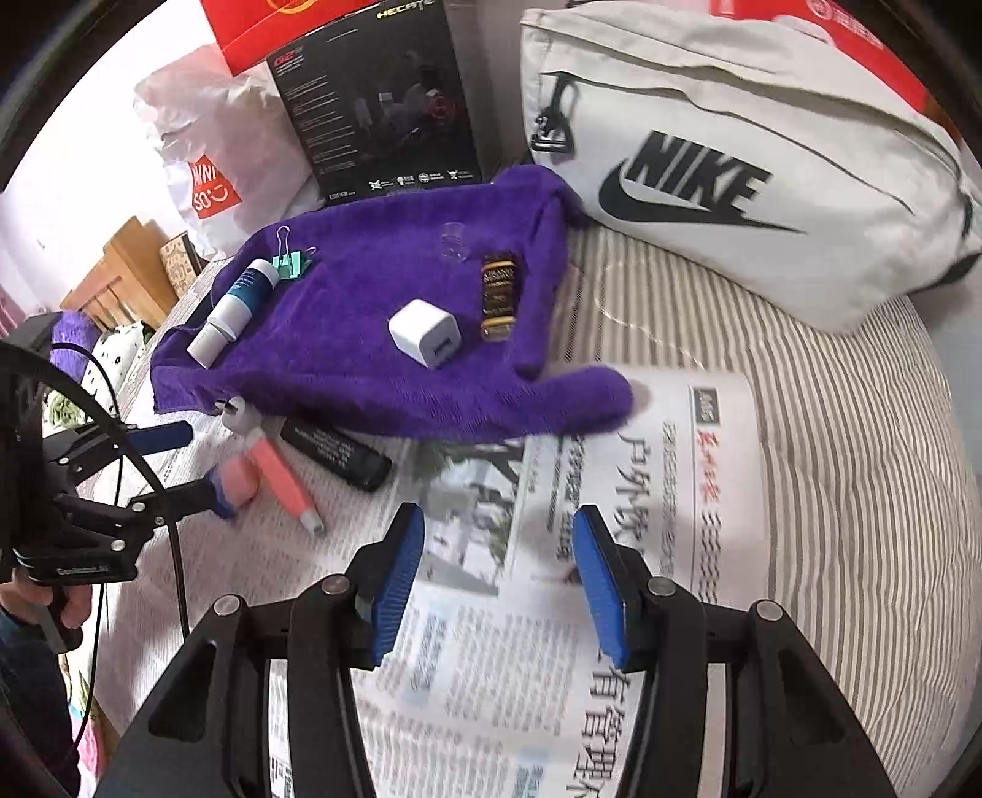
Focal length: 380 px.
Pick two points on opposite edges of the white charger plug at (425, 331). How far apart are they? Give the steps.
Real size ~ 4.1 cm
Edges: (396, 313), (455, 351)
Size in pixels = sqrt((455 - 396)**2 + (351 - 313)**2) = 70 px
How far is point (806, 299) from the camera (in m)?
0.178
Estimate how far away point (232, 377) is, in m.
0.197
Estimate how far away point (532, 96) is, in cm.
21.4
